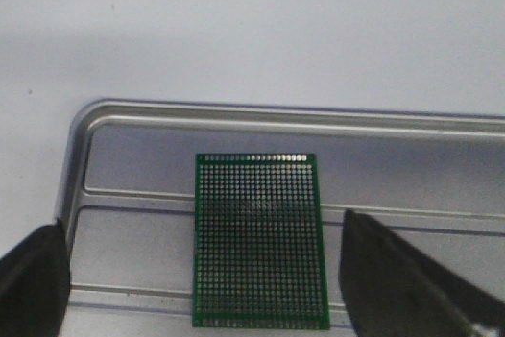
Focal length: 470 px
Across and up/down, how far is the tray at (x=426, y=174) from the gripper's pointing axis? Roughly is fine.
right: 11 centimetres, then down: 3 centimetres
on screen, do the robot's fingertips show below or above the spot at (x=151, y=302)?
above
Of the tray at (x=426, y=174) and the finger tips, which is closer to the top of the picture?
the tray at (x=426, y=174)
